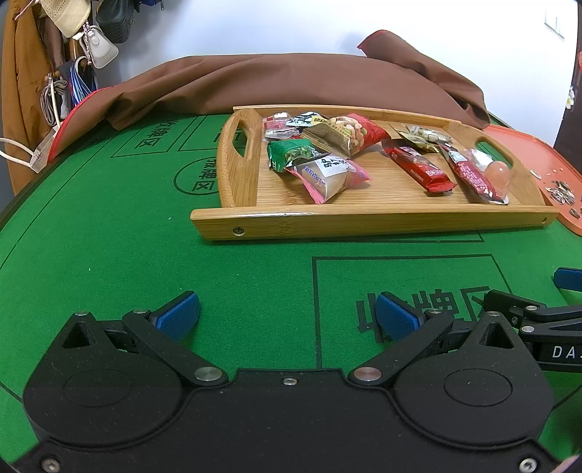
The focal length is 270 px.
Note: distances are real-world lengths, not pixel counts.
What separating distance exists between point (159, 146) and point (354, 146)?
0.832 ft

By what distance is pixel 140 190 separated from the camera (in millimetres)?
248

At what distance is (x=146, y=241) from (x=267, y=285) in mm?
107

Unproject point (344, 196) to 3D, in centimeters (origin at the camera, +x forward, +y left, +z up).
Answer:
(22.2, -4.5, 2.8)

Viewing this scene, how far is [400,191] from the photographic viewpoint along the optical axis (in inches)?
9.05

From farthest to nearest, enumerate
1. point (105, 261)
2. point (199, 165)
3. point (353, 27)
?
point (353, 27), point (199, 165), point (105, 261)

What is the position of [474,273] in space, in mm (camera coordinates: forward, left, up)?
(171, -141, -34)

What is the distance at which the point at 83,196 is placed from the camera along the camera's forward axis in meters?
0.24

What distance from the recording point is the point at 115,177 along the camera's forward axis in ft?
0.89

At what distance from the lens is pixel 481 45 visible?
2.157 ft

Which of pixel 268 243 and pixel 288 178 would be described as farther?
pixel 288 178

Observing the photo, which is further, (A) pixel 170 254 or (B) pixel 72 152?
(B) pixel 72 152

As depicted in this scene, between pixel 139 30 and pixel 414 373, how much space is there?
115.8 centimetres

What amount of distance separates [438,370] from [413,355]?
11mm

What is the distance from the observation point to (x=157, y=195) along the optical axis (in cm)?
24.1

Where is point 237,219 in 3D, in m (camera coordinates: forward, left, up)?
(0.175, 0.034, 0.007)

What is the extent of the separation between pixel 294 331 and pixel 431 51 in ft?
3.42

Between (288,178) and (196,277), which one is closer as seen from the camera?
(196,277)

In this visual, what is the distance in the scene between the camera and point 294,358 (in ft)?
0.43

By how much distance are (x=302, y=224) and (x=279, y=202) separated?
0.04 m

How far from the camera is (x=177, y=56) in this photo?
0.78 m

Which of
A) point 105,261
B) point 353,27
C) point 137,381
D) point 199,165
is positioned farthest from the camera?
point 353,27

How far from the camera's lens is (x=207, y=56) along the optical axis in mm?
416
